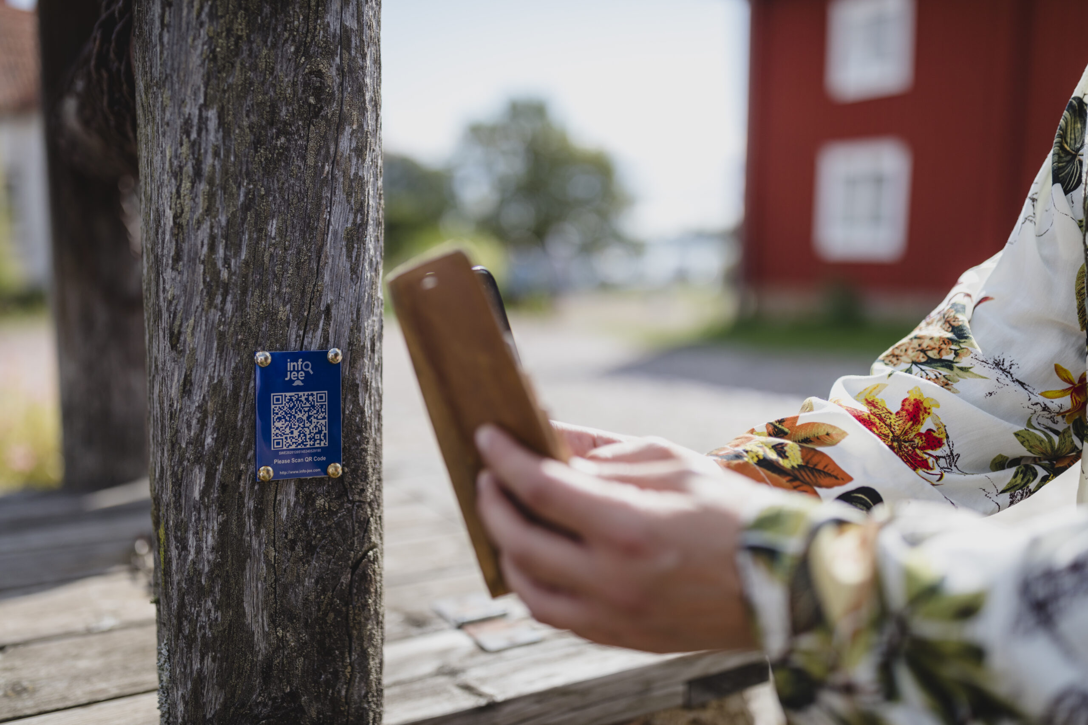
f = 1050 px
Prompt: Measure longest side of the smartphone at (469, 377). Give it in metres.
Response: Roughly 0.150 metres.

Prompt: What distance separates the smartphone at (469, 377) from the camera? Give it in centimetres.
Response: It's 46.2 centimetres away.

